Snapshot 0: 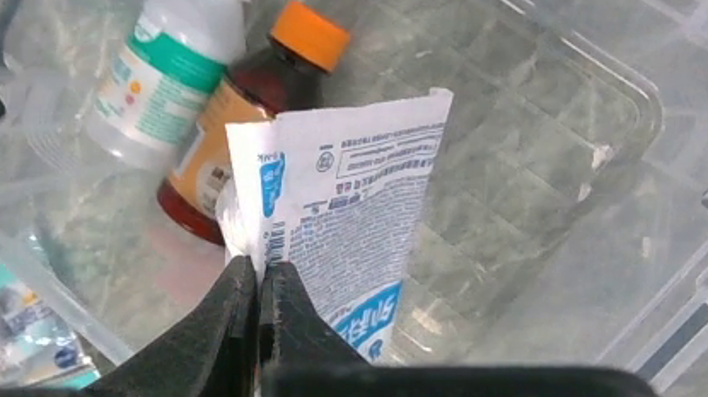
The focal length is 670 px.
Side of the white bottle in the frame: left.
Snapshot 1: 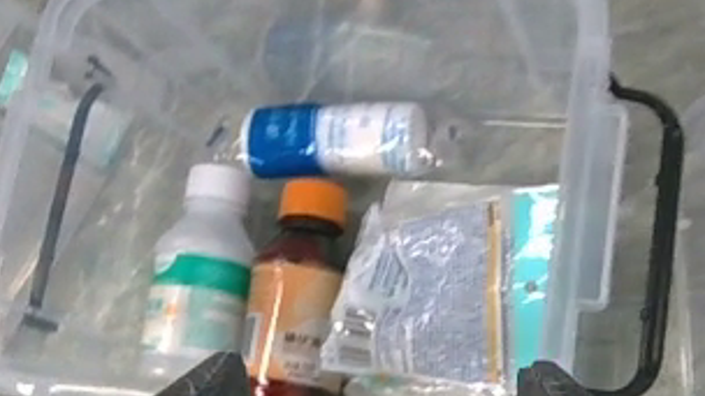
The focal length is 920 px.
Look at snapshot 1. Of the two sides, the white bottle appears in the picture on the left.
